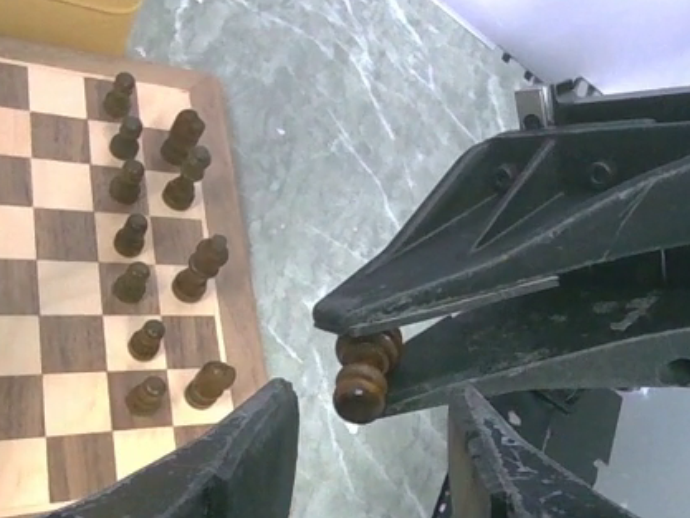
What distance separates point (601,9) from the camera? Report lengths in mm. 694
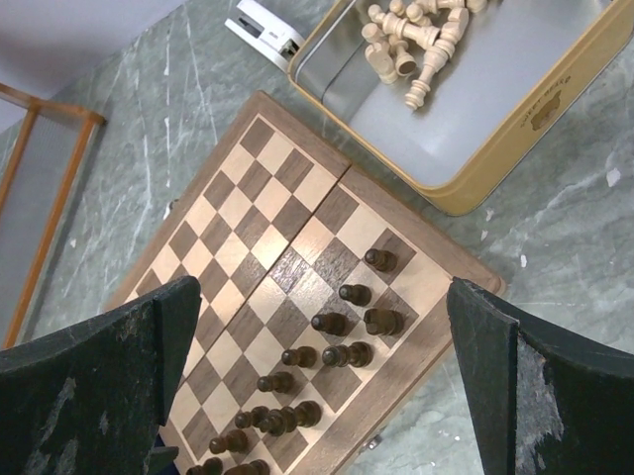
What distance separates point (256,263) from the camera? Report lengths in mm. 367
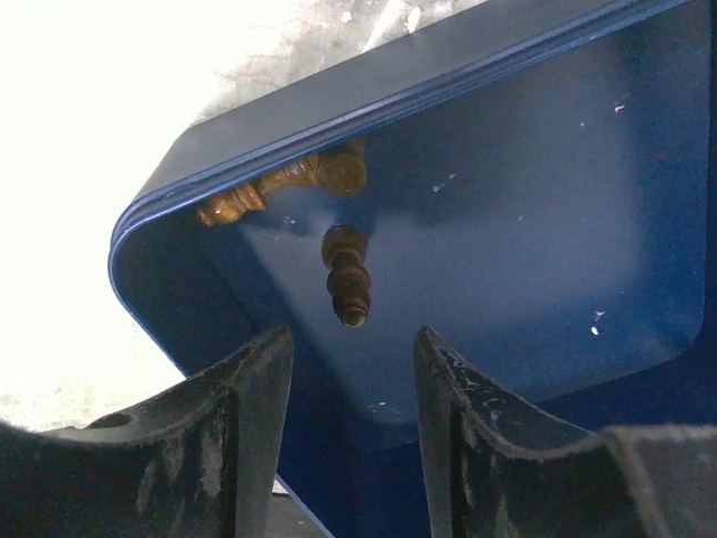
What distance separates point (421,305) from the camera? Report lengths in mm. 201
